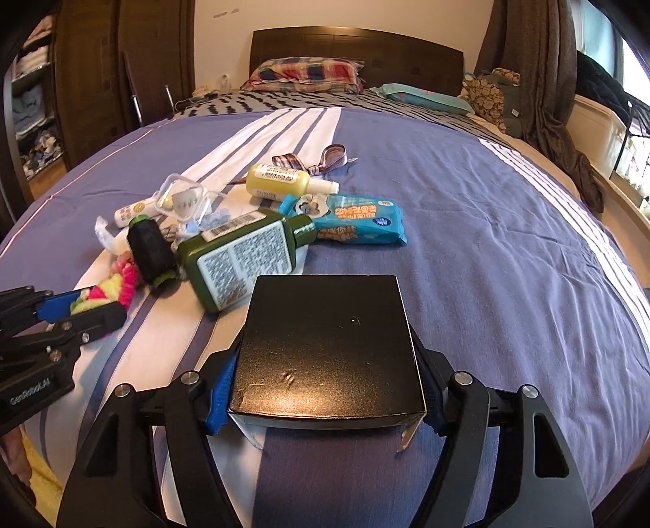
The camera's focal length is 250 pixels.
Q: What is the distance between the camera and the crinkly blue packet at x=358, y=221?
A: Approximately 175 mm.
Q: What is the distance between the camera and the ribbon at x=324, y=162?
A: Approximately 257 mm.
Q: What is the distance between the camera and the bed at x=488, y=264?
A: Approximately 166 mm.
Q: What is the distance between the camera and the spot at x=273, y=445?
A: Approximately 82 mm.
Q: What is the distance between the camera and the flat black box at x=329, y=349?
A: Approximately 90 mm.
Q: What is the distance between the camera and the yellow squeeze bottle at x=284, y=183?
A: Approximately 203 mm.
